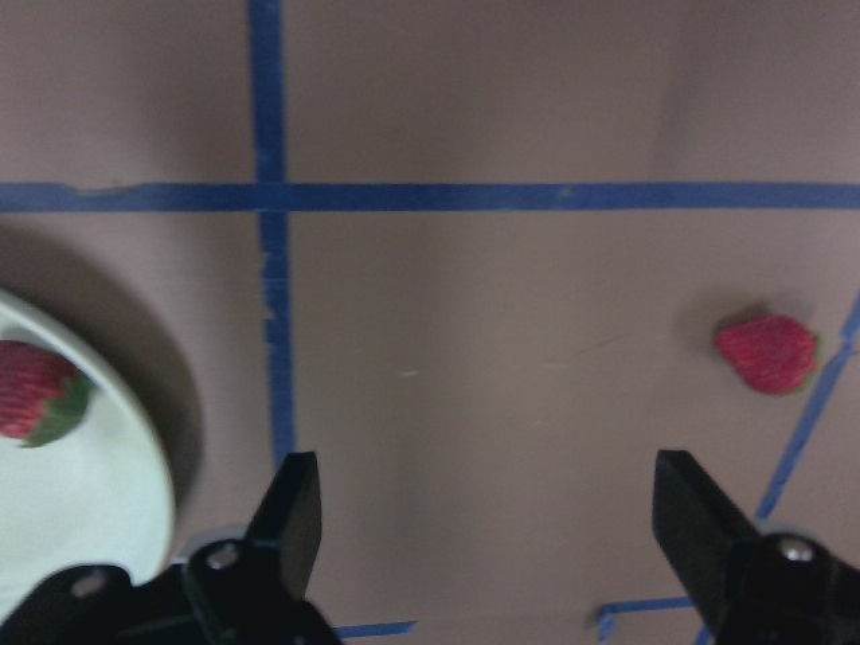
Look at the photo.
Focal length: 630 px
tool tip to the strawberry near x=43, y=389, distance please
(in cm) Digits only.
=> 14.6
